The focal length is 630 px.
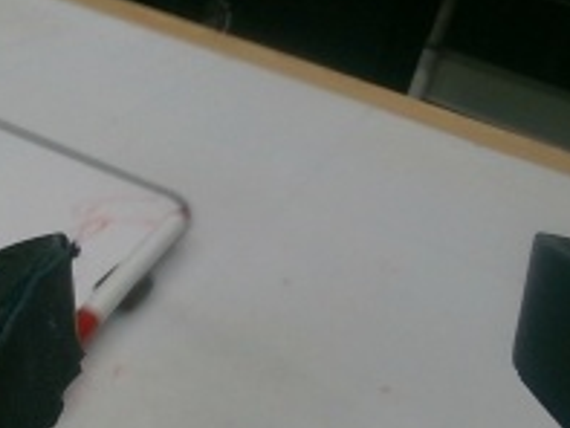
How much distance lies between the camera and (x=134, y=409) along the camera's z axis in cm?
20.8

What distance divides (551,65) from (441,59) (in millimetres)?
253

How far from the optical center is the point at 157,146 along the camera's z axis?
1.167 feet

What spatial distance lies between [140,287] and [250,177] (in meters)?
0.112

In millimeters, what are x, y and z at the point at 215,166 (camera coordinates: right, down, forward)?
(-39, -26, 351)

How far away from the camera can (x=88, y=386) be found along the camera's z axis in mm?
211

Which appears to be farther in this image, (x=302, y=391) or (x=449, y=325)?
(x=449, y=325)

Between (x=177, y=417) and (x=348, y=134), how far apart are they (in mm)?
258

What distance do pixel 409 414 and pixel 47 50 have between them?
343mm

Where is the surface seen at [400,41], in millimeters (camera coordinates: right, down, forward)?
(285, -426, 1614)

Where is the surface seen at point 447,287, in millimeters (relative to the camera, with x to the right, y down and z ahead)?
(78, 36, 306)

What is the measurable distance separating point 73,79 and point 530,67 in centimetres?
131.1

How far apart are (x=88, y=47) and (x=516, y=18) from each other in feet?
4.099

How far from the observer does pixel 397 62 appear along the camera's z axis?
163.2cm

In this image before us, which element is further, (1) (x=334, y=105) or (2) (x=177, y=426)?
(1) (x=334, y=105)

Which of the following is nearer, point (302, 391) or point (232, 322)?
point (302, 391)

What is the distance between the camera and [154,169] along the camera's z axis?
33.5cm

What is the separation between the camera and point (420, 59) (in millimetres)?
1607

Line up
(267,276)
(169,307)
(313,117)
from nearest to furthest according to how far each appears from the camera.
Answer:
1. (169,307)
2. (267,276)
3. (313,117)

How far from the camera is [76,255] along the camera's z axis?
26.3cm

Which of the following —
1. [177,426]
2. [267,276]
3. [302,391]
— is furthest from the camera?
[267,276]

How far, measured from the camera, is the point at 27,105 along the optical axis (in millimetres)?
363

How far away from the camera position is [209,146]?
36.8 centimetres
